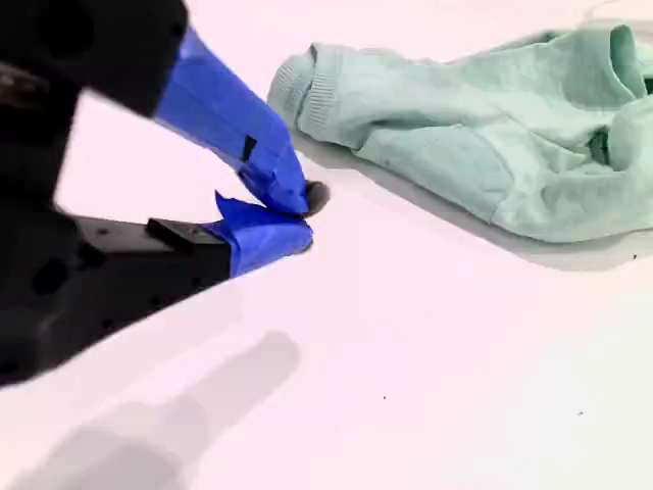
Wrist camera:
Operator: farther from camera: the spot at [545, 217] or the spot at [363, 166]? Reply in plain English.
Robot: Comparing the spot at [545, 217] with the spot at [363, 166], the object at greater depth is the spot at [363, 166].
Operator: In the actual world, the spot at [545, 217] is how far from the spot at [349, 101] (cm)? Reply in plain English.
Robot: The 3D distance between the spot at [545, 217] and the spot at [349, 101] comes to 10.4 cm.
Operator: Estimate depth: the spot at [349, 101]. I need it in cm. Reply in plain English.
Robot: The spot at [349, 101] lies at roughly 19.2 cm from the camera.
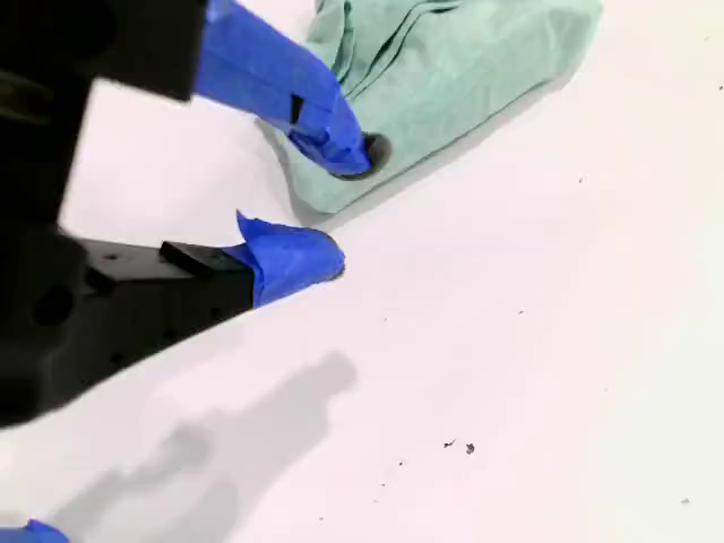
Operator: In the actual world, the spot at [385, 191] is how far from the spot at [528, 20] (cm)? Reply in plain English.
Robot: The 3D distance between the spot at [385, 191] and the spot at [528, 20] comes to 10.2 cm.
Operator: Estimate depth: the spot at [385, 191]. I need it in cm. Reply in plain English.
Robot: The spot at [385, 191] lies at roughly 22.0 cm from the camera.
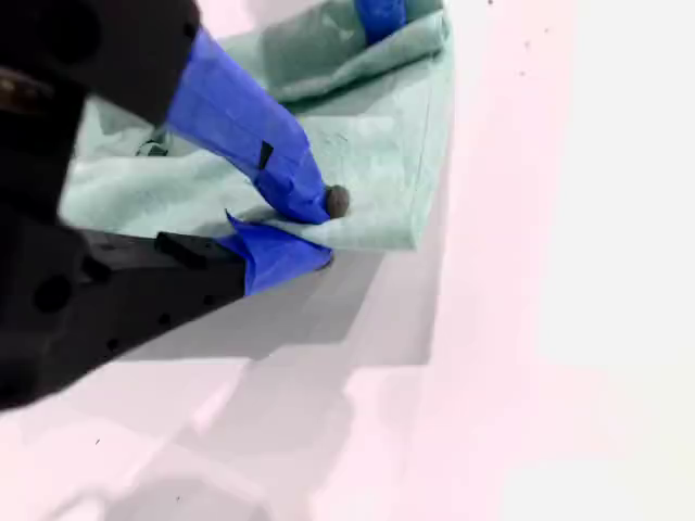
Operator: In the actual world, the spot at [414, 262] is how far from the spot at [295, 75] (cm)? Reply in plain English.
Robot: The 3D distance between the spot at [414, 262] and the spot at [295, 75] comes to 9.5 cm.
Operator: Estimate depth: the spot at [295, 75]. I need it in cm. Reply in plain English.
Robot: The spot at [295, 75] lies at roughly 18.2 cm from the camera.
